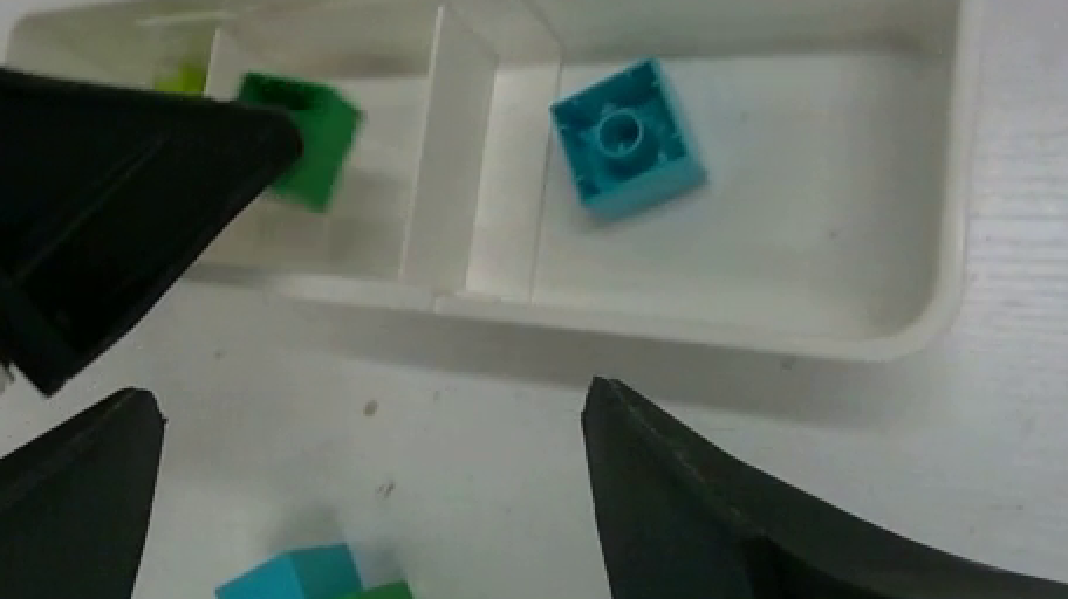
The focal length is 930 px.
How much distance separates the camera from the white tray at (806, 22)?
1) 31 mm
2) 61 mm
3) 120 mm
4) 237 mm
4
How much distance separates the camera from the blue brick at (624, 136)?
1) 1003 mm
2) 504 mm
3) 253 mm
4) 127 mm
3
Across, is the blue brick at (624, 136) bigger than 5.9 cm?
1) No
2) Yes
1
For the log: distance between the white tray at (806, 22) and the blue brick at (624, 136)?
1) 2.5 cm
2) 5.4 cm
2
